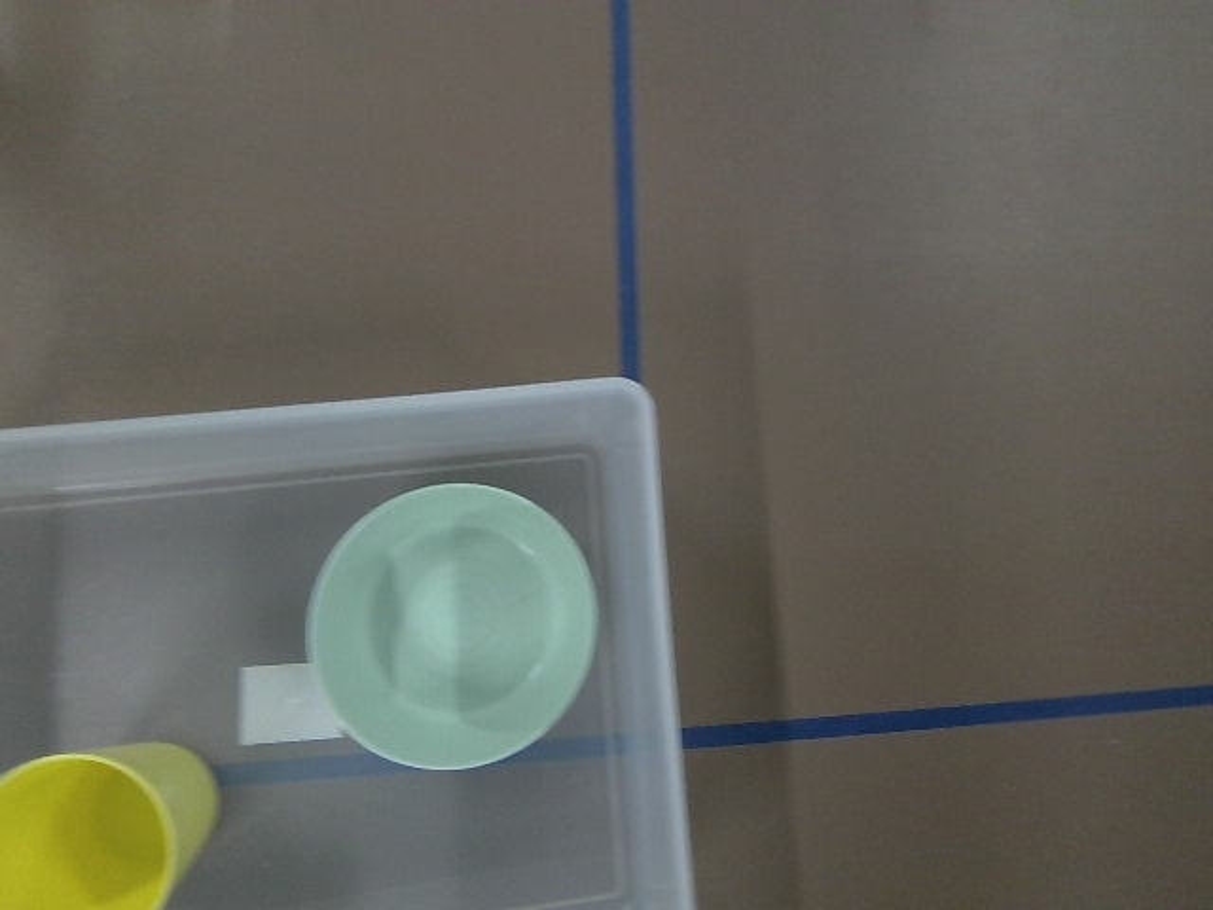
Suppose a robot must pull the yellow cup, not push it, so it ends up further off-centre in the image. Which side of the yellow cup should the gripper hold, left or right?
left
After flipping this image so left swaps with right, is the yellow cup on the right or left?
right
